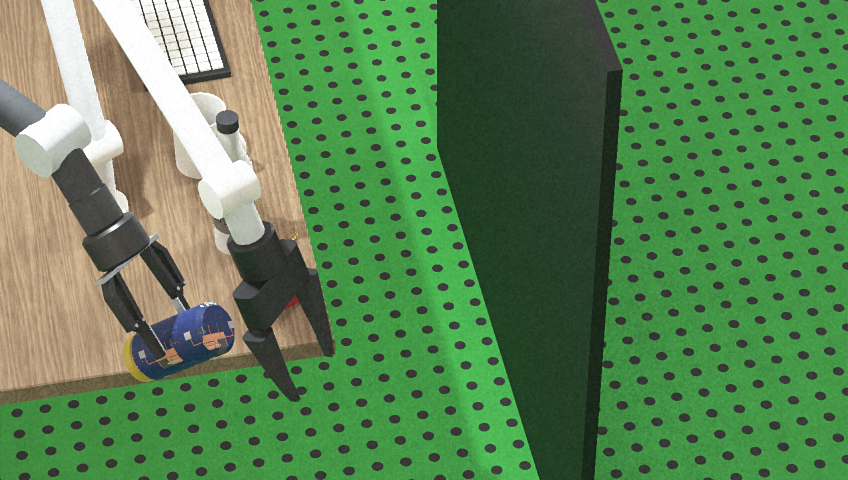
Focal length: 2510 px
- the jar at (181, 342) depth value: 9.4 ft
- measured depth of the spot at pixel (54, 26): 10.9 ft
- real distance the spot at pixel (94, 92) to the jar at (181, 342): 2.1 ft
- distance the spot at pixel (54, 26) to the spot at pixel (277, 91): 4.6 ft
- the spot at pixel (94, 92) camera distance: 11.1 ft
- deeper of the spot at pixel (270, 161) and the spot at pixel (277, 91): The spot at pixel (277, 91)
